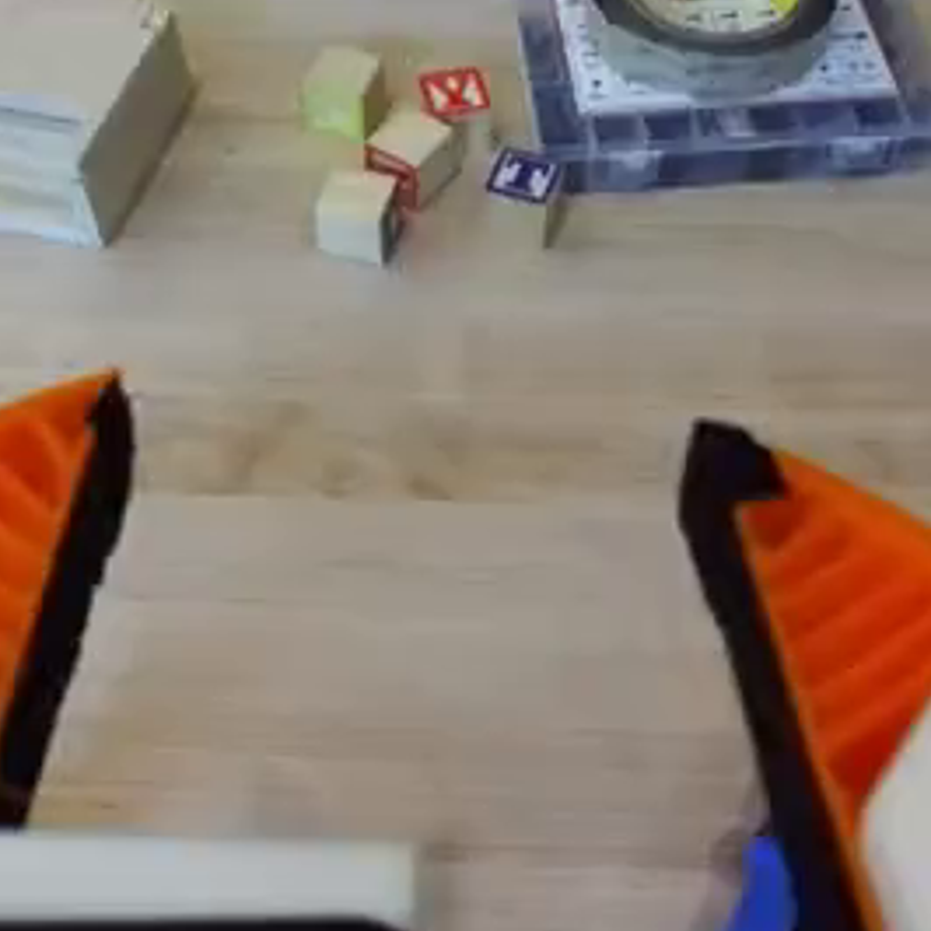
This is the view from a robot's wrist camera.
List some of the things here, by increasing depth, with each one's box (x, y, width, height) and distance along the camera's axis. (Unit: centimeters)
wooden toy block: [315, 172, 87, 94]; 55.6 cm
wooden toy block: [486, 147, 78, 101]; 56.1 cm
wooden toy block: [364, 108, 98, 102]; 57.6 cm
wooden toy block: [416, 66, 81, 95]; 59.7 cm
wooden toy block: [301, 46, 87, 98]; 60.7 cm

